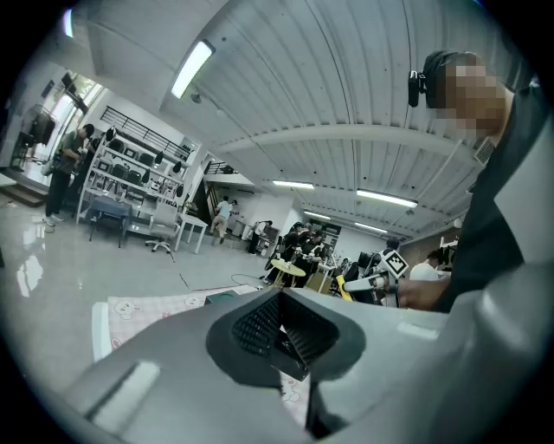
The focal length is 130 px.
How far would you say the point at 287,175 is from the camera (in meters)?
3.743

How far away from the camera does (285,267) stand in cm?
188.1

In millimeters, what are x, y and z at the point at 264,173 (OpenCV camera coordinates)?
(-449, -1608, 4069)

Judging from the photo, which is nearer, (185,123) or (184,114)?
(184,114)

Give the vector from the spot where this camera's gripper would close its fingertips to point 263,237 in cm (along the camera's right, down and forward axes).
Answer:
(-54.4, 47.0, 460.6)

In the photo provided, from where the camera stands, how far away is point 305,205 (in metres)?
4.983

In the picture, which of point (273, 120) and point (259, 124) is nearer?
point (273, 120)

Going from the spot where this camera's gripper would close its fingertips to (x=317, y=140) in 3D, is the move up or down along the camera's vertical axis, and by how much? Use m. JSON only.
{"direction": "up", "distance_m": 1.462}

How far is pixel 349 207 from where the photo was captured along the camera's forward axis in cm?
410.2

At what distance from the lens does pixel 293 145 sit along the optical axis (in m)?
2.333

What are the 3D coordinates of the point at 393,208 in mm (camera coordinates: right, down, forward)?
(3104, -385, 2868)

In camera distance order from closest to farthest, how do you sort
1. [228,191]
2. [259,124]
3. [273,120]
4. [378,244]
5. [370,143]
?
[370,143] → [273,120] → [259,124] → [378,244] → [228,191]

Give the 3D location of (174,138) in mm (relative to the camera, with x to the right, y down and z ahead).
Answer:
(-5893, -4796, 5520)

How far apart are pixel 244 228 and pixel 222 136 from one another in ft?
10.343

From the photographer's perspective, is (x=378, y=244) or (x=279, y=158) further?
(x=378, y=244)

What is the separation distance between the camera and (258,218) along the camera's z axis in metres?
4.885

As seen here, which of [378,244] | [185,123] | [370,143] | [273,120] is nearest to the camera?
[370,143]

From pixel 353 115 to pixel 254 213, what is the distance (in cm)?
426.5

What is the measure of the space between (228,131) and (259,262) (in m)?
3.684

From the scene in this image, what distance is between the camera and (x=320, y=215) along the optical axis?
15.654ft

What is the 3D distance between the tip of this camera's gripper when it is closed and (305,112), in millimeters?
2173

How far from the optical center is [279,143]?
7.991 feet

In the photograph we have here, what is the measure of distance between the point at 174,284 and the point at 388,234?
19.823 feet

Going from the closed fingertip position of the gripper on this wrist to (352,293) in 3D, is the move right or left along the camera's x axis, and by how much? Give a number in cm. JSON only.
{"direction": "right", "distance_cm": 19.9}

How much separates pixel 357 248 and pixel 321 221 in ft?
5.537

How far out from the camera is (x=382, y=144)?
1443 mm

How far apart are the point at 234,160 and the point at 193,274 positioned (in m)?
3.277
